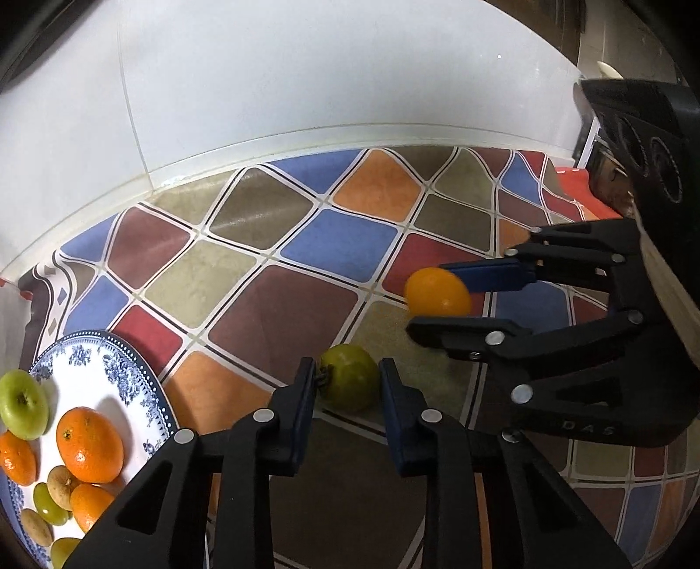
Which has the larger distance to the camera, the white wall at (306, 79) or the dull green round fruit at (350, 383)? the white wall
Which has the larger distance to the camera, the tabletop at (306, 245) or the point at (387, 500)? the tabletop at (306, 245)
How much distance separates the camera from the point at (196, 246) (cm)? 19.0 cm
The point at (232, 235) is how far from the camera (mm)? 197 mm
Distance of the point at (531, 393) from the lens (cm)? 6.5 cm
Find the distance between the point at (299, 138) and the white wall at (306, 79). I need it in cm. 5.7 cm
